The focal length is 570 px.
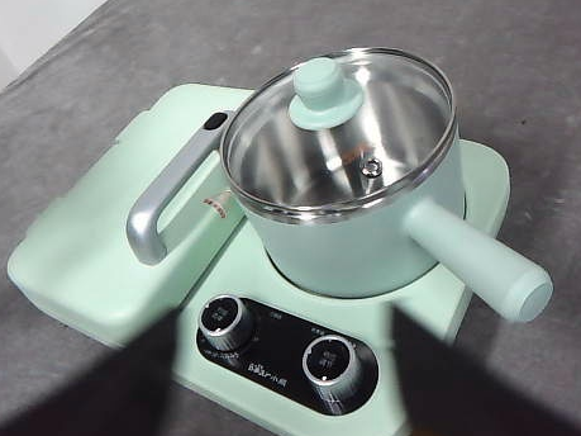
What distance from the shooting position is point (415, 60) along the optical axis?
381 mm

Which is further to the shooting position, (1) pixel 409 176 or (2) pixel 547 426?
(1) pixel 409 176

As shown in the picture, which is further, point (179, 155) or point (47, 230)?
point (47, 230)

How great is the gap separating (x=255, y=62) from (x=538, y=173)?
391mm

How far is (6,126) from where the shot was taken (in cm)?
82.2

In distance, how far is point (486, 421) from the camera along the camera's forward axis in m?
0.078

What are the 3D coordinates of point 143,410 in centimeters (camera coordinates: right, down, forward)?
(-2.4, 3.2, 9.7)

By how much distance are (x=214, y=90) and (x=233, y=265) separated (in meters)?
0.193

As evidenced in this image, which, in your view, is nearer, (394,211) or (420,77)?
(394,211)

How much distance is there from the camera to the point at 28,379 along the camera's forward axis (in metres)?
0.501

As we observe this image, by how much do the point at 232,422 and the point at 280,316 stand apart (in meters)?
0.091

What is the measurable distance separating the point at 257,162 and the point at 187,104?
0.167 meters

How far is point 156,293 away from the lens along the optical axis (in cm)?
40.6

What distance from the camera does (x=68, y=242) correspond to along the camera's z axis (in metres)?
0.461

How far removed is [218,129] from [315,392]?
8.14 inches

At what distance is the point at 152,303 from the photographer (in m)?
0.405

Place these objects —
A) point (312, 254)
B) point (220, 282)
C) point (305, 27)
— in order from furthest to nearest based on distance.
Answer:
1. point (305, 27)
2. point (220, 282)
3. point (312, 254)

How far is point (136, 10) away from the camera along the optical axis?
3.143 feet

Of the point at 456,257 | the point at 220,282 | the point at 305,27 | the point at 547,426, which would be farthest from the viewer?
the point at 305,27

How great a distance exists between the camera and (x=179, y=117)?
0.532m

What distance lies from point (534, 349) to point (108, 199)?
0.344 m

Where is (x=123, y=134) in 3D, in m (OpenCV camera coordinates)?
(-0.163, -0.081, 0.552)

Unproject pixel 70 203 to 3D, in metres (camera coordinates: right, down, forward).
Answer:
(-0.193, -0.013, 0.497)
